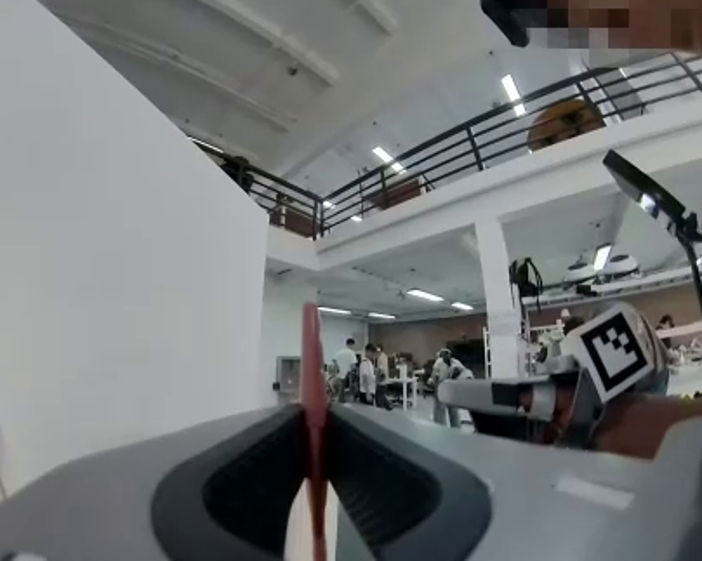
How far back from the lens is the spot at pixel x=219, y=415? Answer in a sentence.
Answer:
The depth at the spot at pixel x=219, y=415 is 1.14 metres.
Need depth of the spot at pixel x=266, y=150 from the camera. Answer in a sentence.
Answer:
In this image, the depth of the spot at pixel x=266, y=150 is roughly 5.89 metres.
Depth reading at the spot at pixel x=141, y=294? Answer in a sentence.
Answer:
The depth at the spot at pixel x=141, y=294 is 0.97 metres.
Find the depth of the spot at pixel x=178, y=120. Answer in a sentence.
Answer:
In this image, the depth of the spot at pixel x=178, y=120 is roughly 4.65 metres.
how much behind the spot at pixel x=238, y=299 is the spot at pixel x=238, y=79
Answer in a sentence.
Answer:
With the spot at pixel x=238, y=299 set to zero depth, the spot at pixel x=238, y=79 sits at 2.79 metres.
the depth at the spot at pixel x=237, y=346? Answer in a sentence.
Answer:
The spot at pixel x=237, y=346 appears at a camera distance of 1.29 metres.
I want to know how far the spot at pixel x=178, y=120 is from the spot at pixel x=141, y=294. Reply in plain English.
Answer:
Straight-line distance, the spot at pixel x=178, y=120 to the spot at pixel x=141, y=294: 5.98 metres.
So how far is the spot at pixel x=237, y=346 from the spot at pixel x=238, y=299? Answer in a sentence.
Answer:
The real-world distance between the spot at pixel x=237, y=346 and the spot at pixel x=238, y=299 is approximately 0.26 metres.
